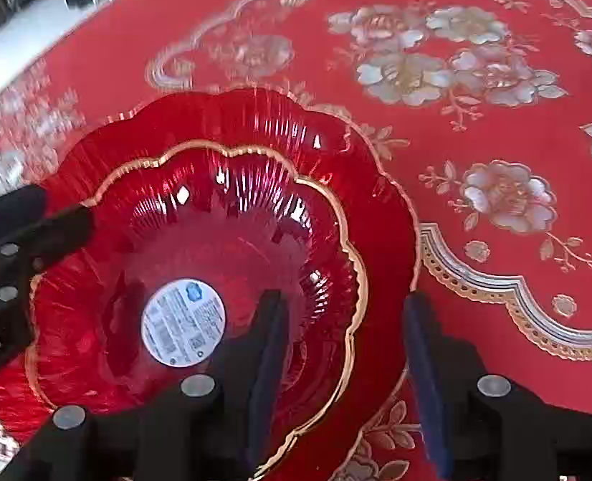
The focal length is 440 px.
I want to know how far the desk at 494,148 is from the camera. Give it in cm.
22.0 centimetres

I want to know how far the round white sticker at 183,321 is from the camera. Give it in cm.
20.3 centimetres

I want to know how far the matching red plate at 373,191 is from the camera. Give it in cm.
17.1 centimetres

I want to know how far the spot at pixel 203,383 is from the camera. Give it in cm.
8.5 centimetres

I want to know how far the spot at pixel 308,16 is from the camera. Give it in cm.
31.1 centimetres

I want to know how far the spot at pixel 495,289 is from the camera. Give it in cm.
18.4 centimetres

